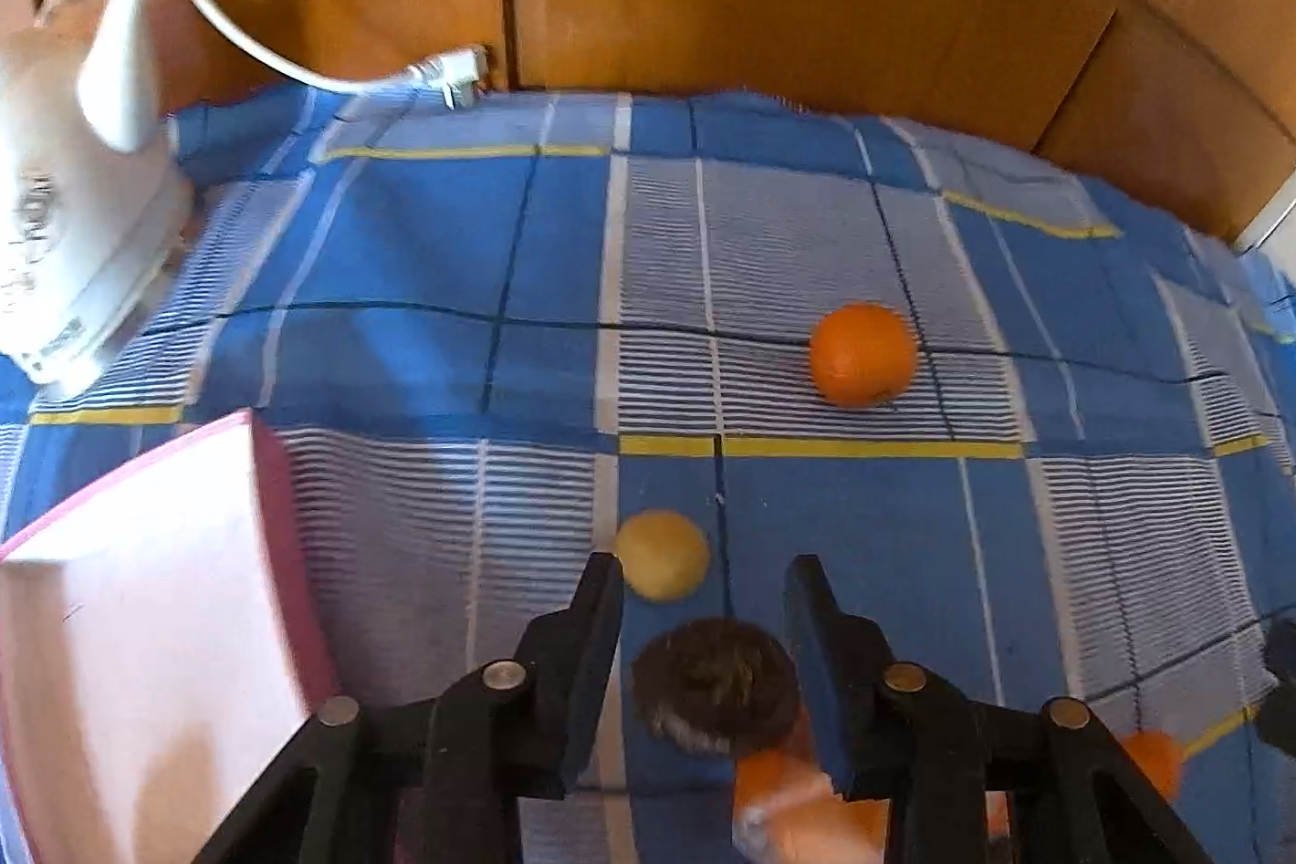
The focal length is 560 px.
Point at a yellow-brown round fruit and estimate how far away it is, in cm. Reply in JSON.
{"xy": [662, 549], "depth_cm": 15.2}
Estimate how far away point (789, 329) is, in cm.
21.7
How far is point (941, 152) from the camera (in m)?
0.303
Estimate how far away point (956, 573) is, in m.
0.180
